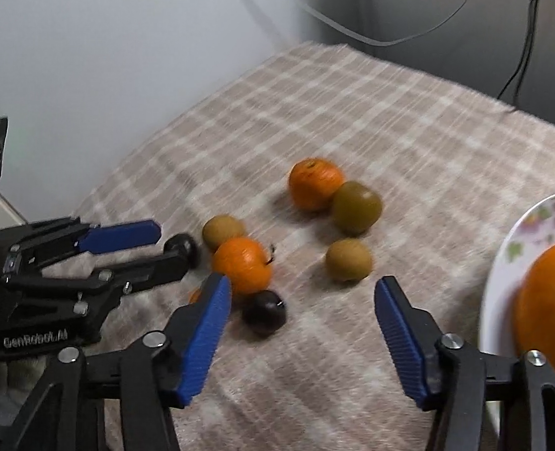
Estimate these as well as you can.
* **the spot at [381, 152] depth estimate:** 0.229 meters
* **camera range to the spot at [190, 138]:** 0.316 meters
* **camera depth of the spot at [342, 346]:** 0.151 meters
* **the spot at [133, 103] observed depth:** 0.321 meters
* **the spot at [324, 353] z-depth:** 0.152 meters
